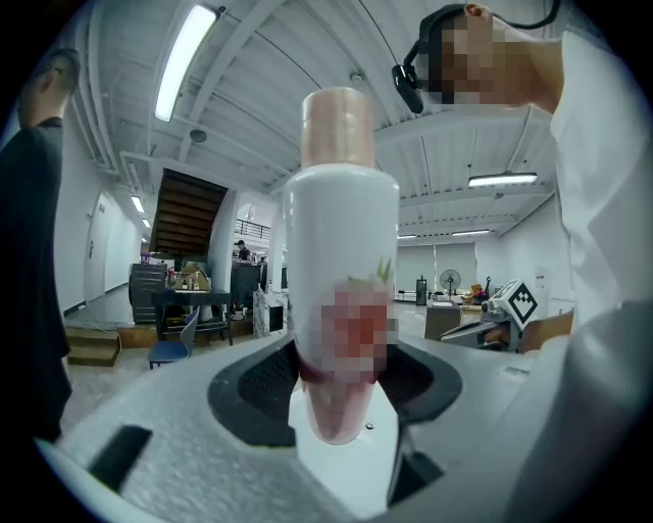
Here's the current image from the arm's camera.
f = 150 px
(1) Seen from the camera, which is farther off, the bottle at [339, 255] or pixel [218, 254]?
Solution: pixel [218, 254]
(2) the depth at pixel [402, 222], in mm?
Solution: approx. 4612 mm
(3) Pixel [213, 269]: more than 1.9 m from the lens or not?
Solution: yes
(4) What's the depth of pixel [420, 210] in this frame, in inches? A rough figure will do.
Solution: approx. 144 in
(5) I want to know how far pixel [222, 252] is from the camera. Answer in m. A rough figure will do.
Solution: approx. 2.58 m
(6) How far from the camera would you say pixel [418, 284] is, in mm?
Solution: approx. 5629 mm
